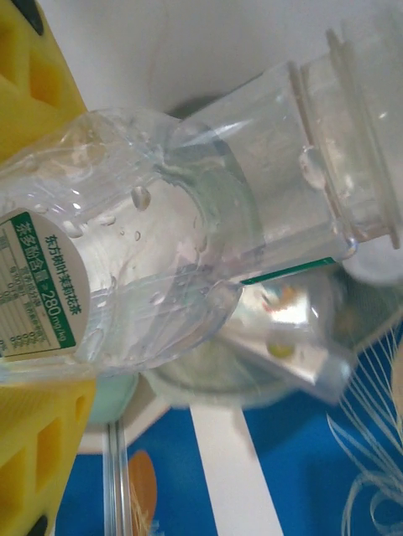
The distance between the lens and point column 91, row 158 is 7.3 cm.
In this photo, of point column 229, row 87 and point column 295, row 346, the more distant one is point column 229, row 87.
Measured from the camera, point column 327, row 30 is 39.9 cm away.
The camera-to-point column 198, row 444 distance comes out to 59.2 cm.
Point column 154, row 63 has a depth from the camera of 37.8 cm.
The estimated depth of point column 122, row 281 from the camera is 7.1 cm.
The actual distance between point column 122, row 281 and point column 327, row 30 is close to 47.2 cm.
